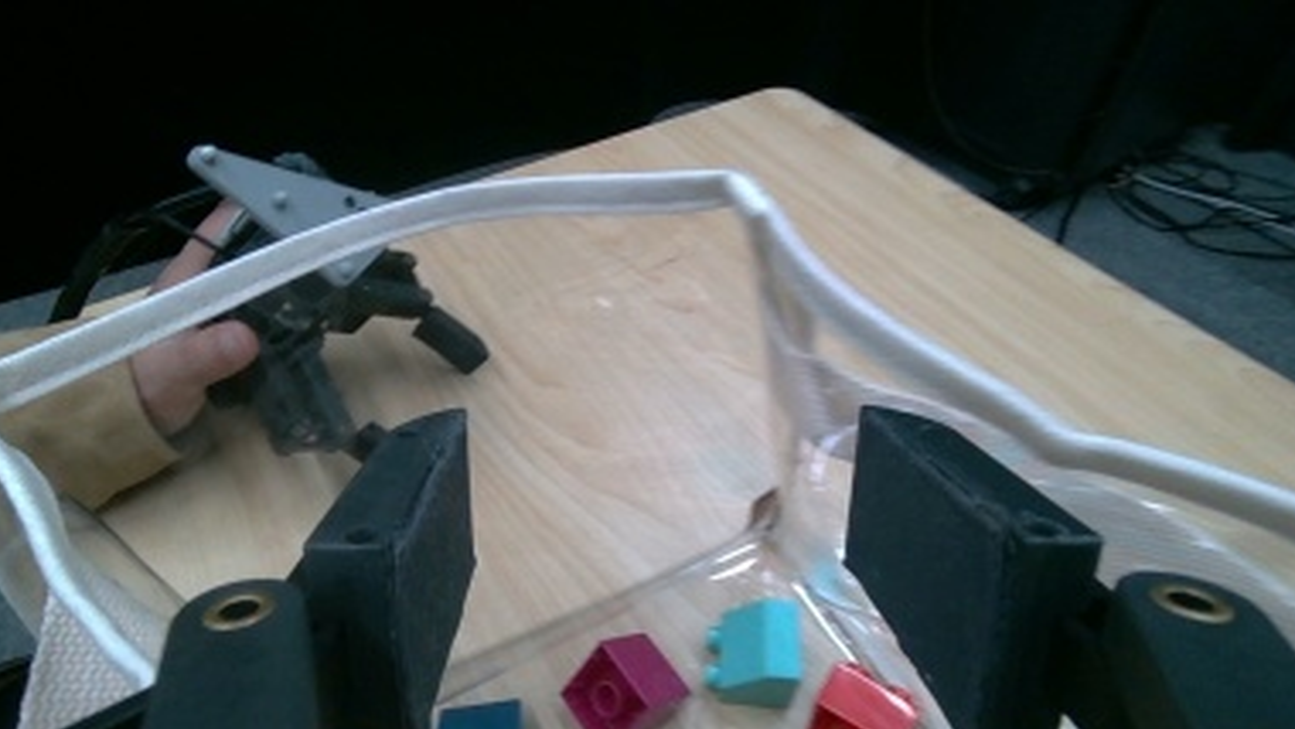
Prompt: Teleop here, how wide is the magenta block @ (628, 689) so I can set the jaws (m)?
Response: My estimate is 0.042 m.

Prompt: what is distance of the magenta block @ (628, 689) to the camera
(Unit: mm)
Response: That's 275 mm.

